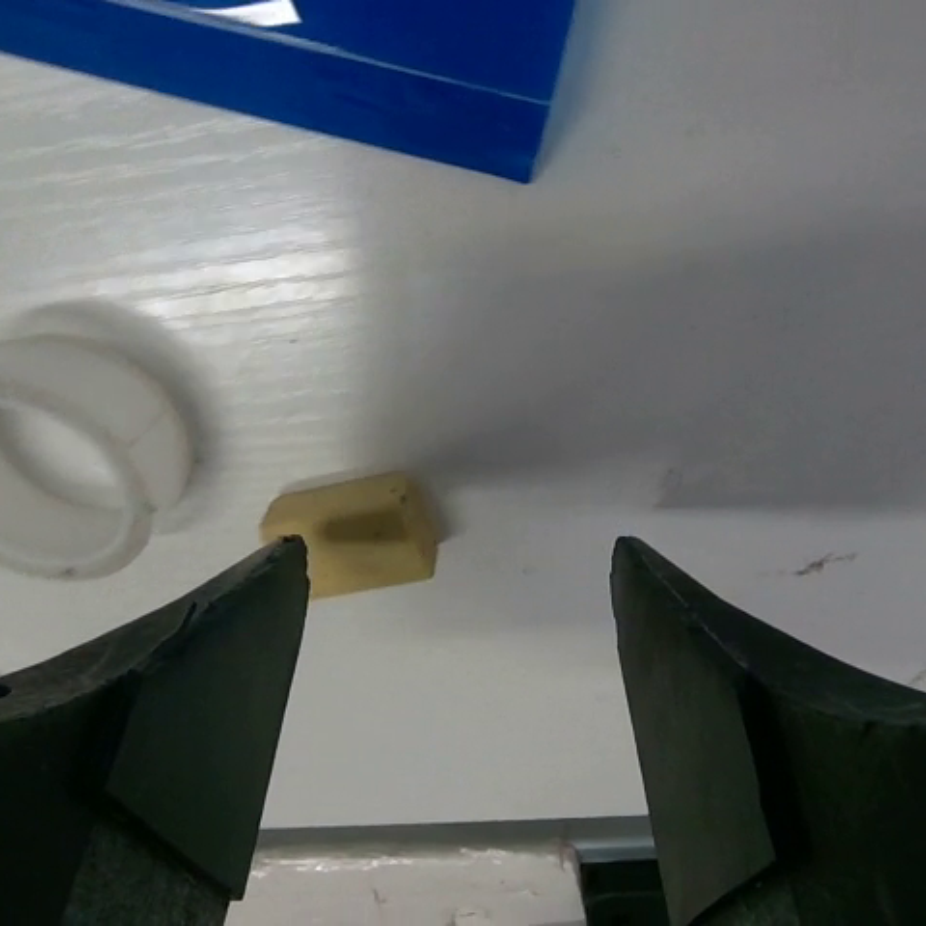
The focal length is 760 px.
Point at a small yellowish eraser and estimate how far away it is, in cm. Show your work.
Position in the image: (365, 529)
Edge pixels: (340, 483), (359, 590)
Apparent size = √((359 − 340)² + (590 − 483)²) = 109 px
Physical size ≈ 2.4 cm
Depth = focal length × physical size ÷ apparent size = 760 × 2.4 ÷ 109 = 16.7 cm
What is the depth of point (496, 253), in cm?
13.5
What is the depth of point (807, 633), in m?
0.18
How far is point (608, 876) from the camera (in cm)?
23.2
